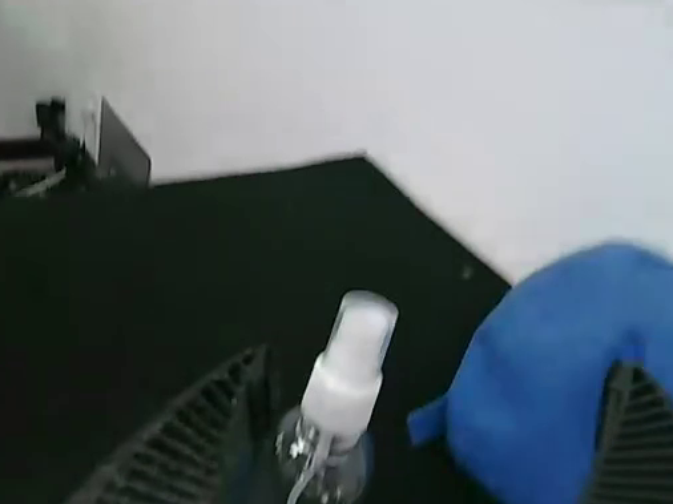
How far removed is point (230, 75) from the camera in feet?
2.626

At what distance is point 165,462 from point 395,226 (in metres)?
0.404

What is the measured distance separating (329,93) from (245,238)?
277 millimetres

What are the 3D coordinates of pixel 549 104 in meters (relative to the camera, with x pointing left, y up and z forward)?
(-0.162, 0.112, 0.459)

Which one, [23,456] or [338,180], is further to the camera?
[338,180]

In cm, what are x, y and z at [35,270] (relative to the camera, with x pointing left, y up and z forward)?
(17.9, -1.1, 36.1)

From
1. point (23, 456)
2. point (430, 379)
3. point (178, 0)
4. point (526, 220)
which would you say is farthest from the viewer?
point (178, 0)

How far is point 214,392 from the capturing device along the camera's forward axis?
107 mm

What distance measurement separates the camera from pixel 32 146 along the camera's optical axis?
5.167 ft

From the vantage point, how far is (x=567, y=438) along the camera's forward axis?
27.4 cm

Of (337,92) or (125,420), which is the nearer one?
(125,420)

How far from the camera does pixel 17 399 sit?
0.292m

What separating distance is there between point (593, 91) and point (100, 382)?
0.374 meters

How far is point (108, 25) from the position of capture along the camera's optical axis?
3.578ft

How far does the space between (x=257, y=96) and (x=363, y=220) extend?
346mm

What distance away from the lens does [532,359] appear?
0.936ft

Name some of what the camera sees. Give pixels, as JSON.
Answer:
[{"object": "upright spray bottle", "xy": [346, 375]}]

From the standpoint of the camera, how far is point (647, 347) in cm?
26.0
